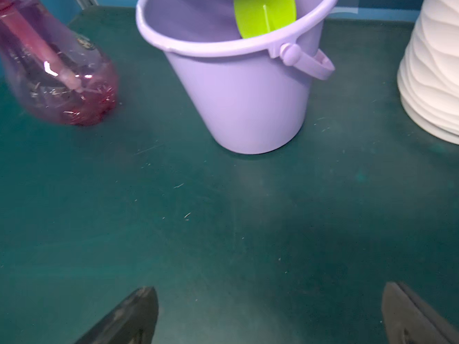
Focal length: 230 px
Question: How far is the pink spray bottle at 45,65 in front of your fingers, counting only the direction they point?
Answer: approx. 292 mm

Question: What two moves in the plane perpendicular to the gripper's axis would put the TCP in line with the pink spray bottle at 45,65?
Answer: 311 mm to the left, then 66 mm up

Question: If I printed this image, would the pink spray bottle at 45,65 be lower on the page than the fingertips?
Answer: no

